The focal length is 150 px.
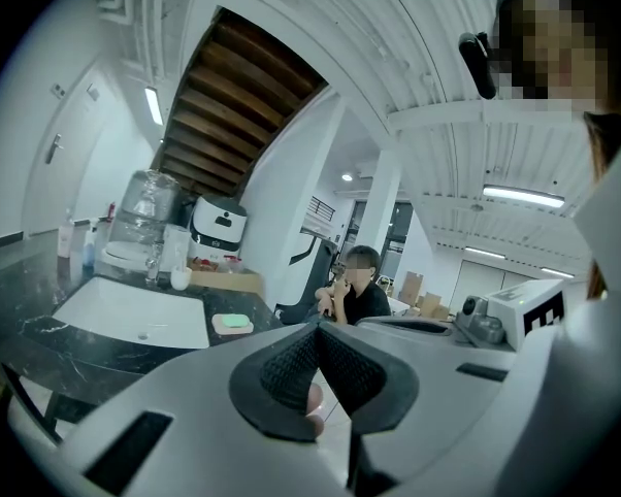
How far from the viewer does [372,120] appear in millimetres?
1290

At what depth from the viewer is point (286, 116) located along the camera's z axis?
149.2cm

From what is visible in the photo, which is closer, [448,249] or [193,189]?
[193,189]

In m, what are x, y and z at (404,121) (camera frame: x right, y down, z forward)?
(1.002, -1.364, 1.219)

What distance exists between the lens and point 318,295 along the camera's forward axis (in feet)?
3.720

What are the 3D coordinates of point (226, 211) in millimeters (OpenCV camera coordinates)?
(-830, -359, 1413)

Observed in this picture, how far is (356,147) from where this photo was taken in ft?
13.482

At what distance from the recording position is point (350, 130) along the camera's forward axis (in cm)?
337.4

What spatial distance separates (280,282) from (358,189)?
6.642m

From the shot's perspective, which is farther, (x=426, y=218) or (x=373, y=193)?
(x=426, y=218)

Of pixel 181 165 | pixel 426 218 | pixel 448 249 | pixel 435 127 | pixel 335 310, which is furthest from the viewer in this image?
pixel 448 249

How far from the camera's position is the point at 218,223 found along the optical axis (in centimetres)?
138.4

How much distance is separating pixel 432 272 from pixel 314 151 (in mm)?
6340

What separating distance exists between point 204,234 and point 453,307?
7259 mm

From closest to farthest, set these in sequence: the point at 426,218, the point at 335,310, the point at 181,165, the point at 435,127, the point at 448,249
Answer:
the point at 335,310
the point at 435,127
the point at 181,165
the point at 426,218
the point at 448,249

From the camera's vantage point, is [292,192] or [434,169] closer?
[292,192]

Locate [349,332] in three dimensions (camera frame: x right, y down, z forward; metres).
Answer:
(0.025, 0.054, 0.092)

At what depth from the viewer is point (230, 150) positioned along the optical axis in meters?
1.778

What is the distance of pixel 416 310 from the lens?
471.3 cm

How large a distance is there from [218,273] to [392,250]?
6.841 meters

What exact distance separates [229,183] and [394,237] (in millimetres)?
6411

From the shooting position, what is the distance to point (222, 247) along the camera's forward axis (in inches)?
57.22

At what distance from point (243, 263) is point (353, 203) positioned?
6.540m
